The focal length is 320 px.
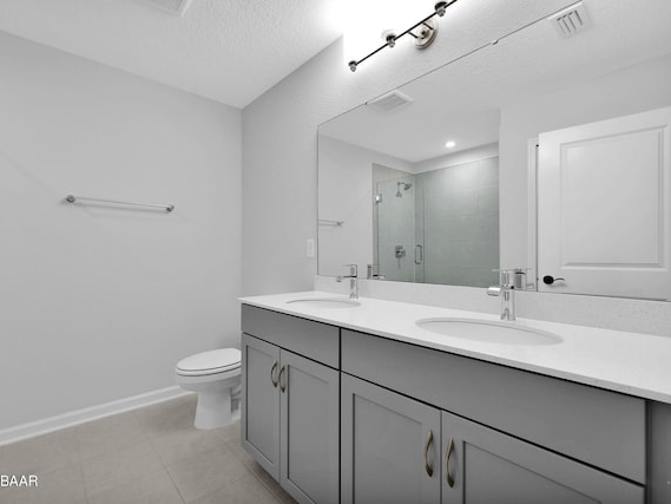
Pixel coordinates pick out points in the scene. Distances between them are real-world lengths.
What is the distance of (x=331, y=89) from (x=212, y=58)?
84 centimetres

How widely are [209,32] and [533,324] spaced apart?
2181 mm

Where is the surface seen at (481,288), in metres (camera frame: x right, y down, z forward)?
(0.58, 0.15, 1.30)

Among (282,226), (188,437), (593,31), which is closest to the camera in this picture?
(593,31)

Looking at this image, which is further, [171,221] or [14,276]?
[171,221]

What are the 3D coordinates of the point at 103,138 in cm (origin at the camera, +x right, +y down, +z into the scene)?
(-159, -77, 209)

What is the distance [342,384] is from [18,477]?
175cm

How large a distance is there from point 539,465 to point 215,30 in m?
2.34

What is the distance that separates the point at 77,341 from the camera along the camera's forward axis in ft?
6.55

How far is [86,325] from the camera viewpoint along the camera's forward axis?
2033mm

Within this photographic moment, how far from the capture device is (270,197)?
245cm

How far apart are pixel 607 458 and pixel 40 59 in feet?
10.1

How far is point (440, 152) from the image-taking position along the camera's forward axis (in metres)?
1.45

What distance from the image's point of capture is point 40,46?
6.13 feet

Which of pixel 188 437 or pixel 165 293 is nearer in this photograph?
pixel 188 437

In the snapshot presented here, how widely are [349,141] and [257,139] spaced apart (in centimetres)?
106

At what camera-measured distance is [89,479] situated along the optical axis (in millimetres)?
1486

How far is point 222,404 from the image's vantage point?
2027 mm

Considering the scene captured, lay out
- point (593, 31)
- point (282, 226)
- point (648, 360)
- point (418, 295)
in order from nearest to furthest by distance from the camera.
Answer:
1. point (648, 360)
2. point (593, 31)
3. point (418, 295)
4. point (282, 226)

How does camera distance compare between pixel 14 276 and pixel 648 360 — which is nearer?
pixel 648 360

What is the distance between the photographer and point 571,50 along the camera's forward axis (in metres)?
1.10

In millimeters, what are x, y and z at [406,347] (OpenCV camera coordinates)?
(206, 282, 952)

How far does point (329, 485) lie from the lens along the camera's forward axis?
3.77 feet
